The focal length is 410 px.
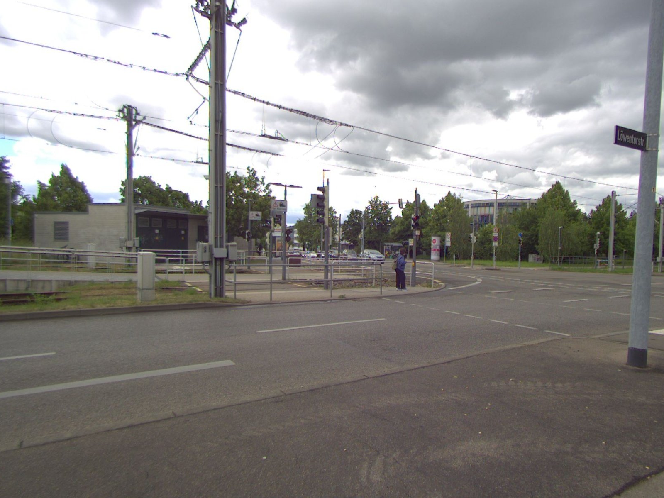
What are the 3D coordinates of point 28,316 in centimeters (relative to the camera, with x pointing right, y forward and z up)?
(-596, 826, -128)

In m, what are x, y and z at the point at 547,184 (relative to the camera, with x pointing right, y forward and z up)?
(35.59, 66.40, 10.24)

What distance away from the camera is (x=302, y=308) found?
9741mm

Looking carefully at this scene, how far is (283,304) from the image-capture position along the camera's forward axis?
10.4 meters

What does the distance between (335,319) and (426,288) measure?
24.0ft

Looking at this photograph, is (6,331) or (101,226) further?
(101,226)

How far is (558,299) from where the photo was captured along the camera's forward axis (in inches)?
497

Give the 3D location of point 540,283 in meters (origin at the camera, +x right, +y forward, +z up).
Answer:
(9.64, 18.54, -1.54)

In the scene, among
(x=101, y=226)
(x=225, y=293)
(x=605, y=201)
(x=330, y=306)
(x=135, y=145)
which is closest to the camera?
(x=330, y=306)

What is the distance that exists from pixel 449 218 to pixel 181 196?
39.9 metres

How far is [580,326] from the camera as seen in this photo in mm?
8064

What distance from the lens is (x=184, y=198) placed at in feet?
198

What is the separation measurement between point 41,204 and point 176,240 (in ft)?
42.5

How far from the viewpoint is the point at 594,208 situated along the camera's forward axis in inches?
2613

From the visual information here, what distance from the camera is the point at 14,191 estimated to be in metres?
26.9

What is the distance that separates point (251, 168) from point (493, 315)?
27395 millimetres

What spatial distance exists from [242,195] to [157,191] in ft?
78.6

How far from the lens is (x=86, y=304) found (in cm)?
904

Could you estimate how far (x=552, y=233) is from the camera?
5401 centimetres

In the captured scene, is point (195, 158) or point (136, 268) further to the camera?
point (195, 158)

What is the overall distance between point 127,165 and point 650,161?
23.3 m

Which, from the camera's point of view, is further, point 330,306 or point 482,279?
point 482,279

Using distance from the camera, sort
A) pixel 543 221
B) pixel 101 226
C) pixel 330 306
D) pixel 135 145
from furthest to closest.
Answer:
pixel 543 221 > pixel 101 226 > pixel 135 145 > pixel 330 306
